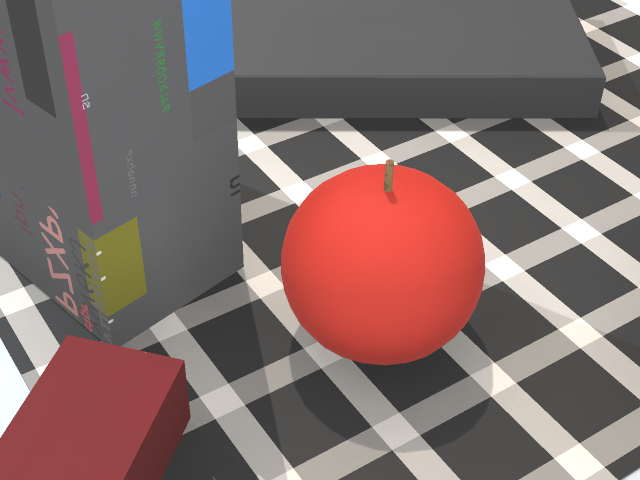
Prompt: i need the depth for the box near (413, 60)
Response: Around 16.6 inches

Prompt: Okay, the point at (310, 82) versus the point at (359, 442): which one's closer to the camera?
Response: The point at (359, 442)

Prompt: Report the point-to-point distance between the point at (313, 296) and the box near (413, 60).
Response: Around 6.6 inches

